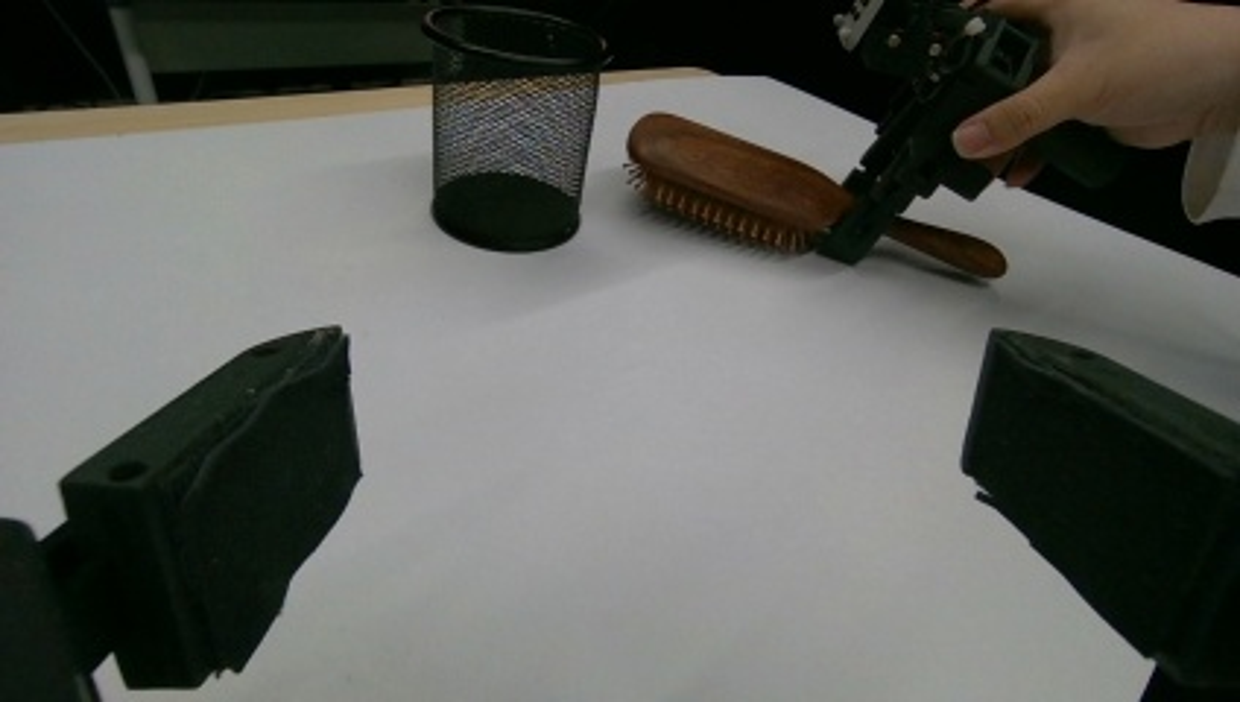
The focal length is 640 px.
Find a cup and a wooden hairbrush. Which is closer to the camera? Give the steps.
Cup: pixel (522, 59), depth ≈ 26.8 cm
Wooden hairbrush: pixel (720, 182), depth ≈ 36.4 cm
Depths: 26.8 < 36.4
Closer to the camera: cup
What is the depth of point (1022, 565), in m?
0.230
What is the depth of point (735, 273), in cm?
35.6
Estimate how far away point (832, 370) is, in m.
0.303
